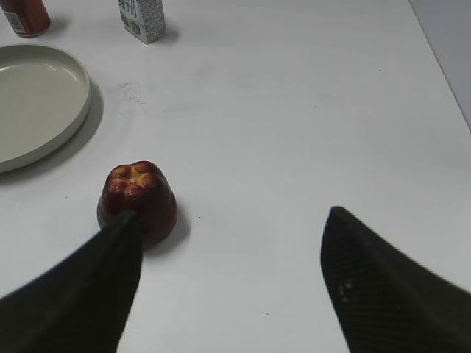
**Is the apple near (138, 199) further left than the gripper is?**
Yep

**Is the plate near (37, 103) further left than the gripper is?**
Yep

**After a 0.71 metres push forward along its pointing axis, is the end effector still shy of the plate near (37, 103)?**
Nope

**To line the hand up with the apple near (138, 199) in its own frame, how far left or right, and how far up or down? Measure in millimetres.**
77 to the left, then 81 down

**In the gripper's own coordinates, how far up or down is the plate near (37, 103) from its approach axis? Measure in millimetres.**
52 down

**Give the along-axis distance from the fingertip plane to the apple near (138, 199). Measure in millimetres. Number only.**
167

